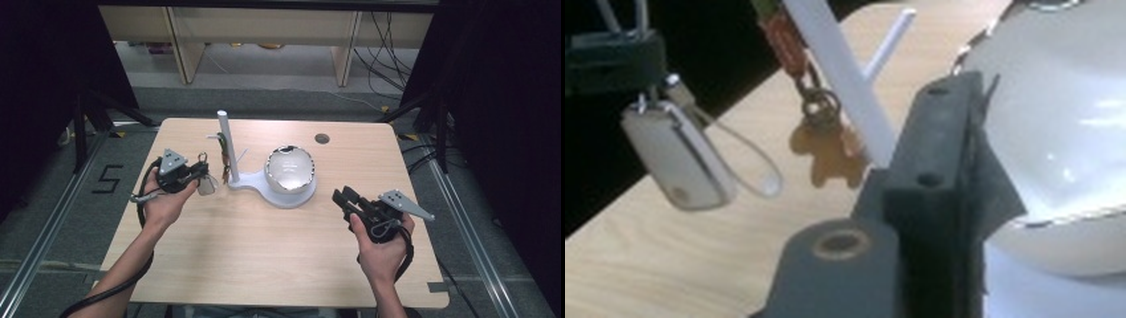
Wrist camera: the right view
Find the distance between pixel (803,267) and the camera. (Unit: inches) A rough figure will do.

That's 3 in.

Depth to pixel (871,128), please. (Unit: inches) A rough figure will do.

I'd say 16 in.

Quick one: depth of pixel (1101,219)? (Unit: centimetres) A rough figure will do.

Looks like 24 cm.

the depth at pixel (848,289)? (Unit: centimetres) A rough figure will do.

Close to 6 cm.

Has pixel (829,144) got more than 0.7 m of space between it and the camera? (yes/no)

No.

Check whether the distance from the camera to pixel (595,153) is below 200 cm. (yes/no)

Yes.

